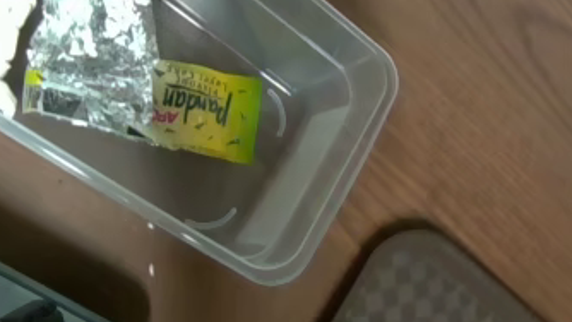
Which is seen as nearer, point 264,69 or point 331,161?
point 331,161

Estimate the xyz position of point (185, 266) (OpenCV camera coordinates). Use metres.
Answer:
(-0.057, 0.061, 0.331)

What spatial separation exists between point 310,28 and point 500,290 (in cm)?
24.8

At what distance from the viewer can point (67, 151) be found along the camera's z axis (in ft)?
1.014

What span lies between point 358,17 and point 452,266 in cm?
19.0

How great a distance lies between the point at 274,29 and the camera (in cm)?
30.8

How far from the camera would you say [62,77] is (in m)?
0.297

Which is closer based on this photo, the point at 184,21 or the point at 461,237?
the point at 184,21

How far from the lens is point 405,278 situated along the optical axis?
379mm

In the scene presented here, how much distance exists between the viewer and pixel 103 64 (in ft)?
0.984

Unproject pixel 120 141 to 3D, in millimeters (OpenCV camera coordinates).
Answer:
(-93, -12, 322)

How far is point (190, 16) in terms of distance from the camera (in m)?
0.342

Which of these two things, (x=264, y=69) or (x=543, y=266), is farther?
(x=543, y=266)

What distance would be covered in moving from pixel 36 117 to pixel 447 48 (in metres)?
0.291

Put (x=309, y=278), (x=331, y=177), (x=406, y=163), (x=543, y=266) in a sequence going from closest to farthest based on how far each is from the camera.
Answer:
(x=331, y=177) < (x=309, y=278) < (x=406, y=163) < (x=543, y=266)

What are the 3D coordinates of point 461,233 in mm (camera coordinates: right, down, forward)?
(130, 53, 406)

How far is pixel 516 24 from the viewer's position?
1.479 feet

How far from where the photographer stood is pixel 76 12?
0.952ft

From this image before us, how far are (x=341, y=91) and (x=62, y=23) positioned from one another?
6.00 inches

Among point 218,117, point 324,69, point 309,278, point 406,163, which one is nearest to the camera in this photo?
point 324,69

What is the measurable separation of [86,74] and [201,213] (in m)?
0.101

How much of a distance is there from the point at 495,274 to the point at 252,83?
23.3cm

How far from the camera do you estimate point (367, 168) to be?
383mm
